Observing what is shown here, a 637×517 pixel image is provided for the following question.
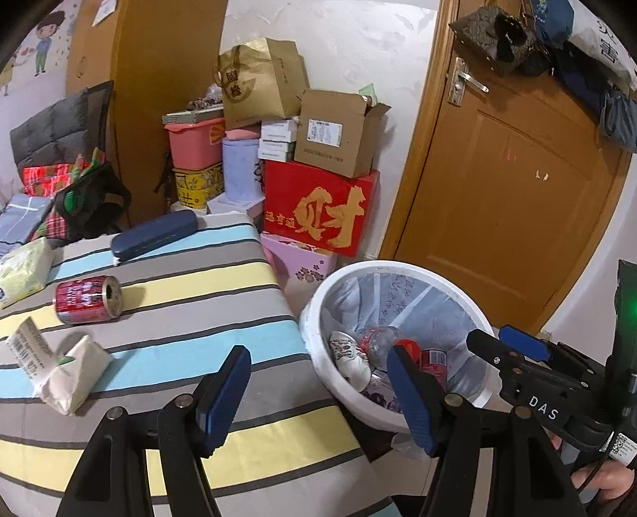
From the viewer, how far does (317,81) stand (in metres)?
0.811

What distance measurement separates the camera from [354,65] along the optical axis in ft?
2.389

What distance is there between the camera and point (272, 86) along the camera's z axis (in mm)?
669

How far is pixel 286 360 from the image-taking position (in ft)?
0.723

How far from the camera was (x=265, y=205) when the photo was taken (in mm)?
981

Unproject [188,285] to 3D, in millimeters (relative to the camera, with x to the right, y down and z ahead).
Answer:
(-157, 29, 280)

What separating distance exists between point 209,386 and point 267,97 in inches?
33.24

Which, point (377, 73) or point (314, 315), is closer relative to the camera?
point (314, 315)

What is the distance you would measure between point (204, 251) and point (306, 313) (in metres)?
0.178

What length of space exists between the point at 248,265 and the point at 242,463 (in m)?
0.237

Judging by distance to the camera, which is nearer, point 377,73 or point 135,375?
point 135,375

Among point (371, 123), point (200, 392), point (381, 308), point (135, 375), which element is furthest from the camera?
point (371, 123)

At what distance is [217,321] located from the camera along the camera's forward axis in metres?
0.245

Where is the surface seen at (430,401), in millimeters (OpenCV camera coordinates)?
(38, 47, 70)

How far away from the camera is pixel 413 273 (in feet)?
1.165

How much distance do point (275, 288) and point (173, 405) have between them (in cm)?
23.6

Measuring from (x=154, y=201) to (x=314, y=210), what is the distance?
708mm

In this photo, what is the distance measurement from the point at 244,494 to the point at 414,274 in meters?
0.339

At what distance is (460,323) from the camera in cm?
31.6

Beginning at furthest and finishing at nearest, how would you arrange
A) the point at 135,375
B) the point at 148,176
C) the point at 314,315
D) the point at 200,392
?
the point at 148,176
the point at 314,315
the point at 135,375
the point at 200,392

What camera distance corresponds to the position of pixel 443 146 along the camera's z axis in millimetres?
733

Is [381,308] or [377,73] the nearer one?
[381,308]

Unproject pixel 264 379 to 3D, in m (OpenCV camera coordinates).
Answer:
(-0.047, 0.104, 0.201)
